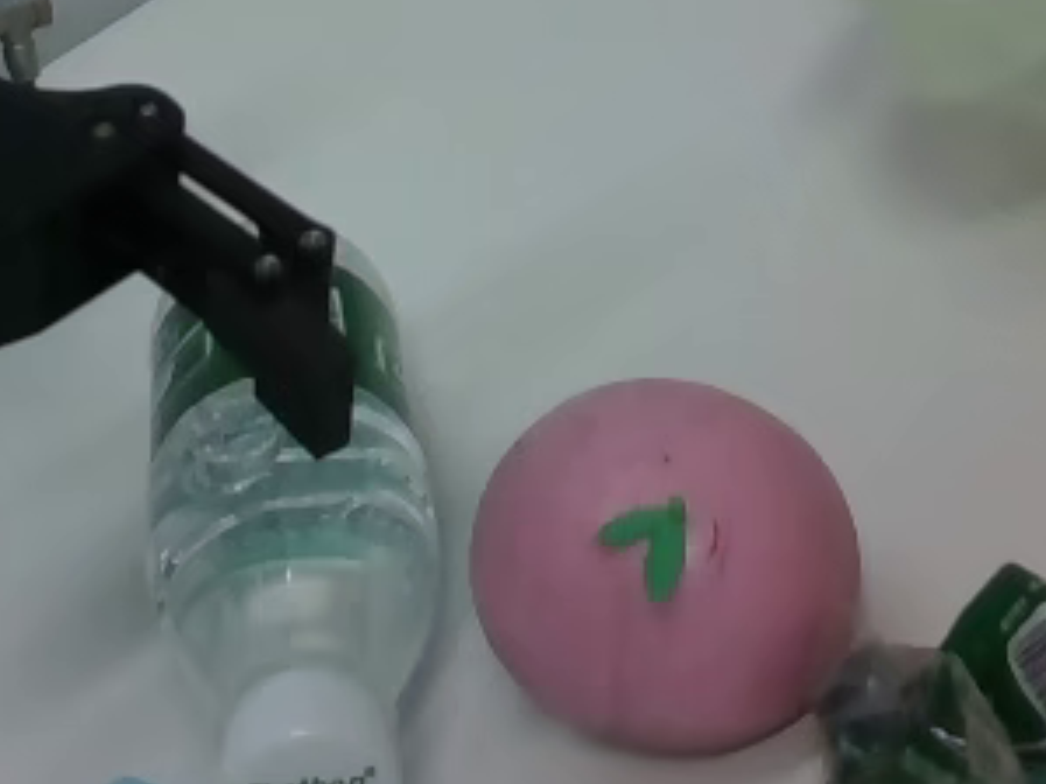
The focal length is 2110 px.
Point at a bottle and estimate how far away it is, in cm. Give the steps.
Position in the image: (295, 561)
Edges: (156, 588), (435, 536)
Size in pixels = √((435 - 156)² + (588 - 536)²) = 284 px
Real size ≈ 5.6 cm
Depth = focal length × real size / size in pixels = 2110 × 5.6 / 284 = 41.6 cm
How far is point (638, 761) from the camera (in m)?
0.387
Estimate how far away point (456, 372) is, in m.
0.524
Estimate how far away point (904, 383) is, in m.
0.443
